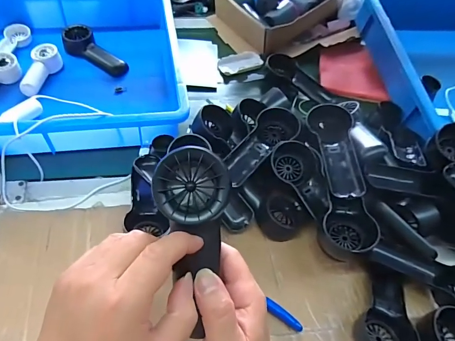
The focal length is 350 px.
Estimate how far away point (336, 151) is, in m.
0.44
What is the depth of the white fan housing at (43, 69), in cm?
62.3
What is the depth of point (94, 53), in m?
0.64
